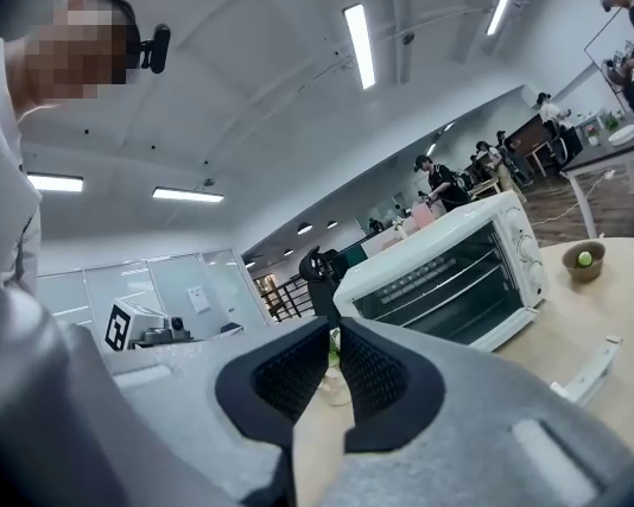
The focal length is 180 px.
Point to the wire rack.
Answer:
(457, 280)

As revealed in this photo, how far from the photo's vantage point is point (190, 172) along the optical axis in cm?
295.6

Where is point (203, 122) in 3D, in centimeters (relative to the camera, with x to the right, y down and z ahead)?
(-186.2, -198.6, 218.7)

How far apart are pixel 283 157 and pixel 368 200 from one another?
93.09 inches

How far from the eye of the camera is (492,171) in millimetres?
2340

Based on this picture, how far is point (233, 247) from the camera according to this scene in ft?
14.575

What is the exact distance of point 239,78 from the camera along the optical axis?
5.823 ft

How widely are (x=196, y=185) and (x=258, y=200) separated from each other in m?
1.387

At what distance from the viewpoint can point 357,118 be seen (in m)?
2.896

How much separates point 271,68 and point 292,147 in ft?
5.607

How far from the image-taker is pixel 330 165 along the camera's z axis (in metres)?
3.310

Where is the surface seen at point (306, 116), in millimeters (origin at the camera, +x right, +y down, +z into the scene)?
(-252, -2646, 2935)

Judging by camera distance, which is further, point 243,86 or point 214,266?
point 214,266

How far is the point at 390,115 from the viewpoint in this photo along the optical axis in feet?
8.879

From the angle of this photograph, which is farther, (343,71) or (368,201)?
(368,201)

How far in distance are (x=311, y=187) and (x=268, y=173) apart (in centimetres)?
108.5

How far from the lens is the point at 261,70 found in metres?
1.779
